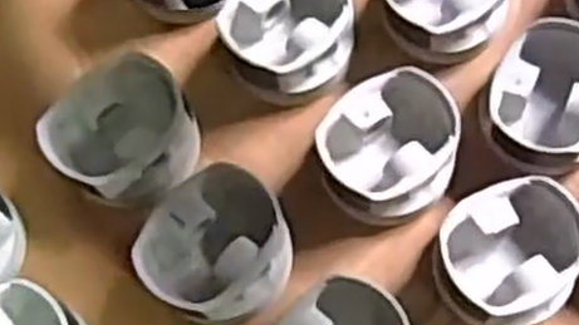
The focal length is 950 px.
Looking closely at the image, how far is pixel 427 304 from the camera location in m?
0.512

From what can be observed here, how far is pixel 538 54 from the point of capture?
1.701 feet

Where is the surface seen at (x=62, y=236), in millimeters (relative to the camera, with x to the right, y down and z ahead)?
(-125, 41, 545)

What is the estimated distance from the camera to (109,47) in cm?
58.7

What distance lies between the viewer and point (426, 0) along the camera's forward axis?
0.553 m

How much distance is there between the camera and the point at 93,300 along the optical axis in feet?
1.721

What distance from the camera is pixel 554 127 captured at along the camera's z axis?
1.701ft

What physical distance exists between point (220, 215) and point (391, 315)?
4.24 inches

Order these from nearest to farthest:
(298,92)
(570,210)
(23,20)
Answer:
(570,210) < (298,92) < (23,20)

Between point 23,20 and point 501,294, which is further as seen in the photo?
point 23,20

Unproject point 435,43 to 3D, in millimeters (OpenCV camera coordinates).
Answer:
(82, -67, 527)

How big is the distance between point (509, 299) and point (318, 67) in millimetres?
168

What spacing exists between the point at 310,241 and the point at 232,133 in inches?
3.14

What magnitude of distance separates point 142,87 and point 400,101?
0.146 metres

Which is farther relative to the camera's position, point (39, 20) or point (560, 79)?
point (39, 20)

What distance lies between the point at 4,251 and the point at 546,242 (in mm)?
289

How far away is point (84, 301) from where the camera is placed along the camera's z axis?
1.718 ft

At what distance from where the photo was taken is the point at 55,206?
552 millimetres

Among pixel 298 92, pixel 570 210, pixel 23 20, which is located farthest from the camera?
pixel 23 20

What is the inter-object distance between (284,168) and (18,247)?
14.9 centimetres

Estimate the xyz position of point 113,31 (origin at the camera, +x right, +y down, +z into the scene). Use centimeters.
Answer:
(-10.6, -8.0, 58.9)

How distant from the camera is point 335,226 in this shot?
0.533m

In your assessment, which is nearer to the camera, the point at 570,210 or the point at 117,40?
the point at 570,210
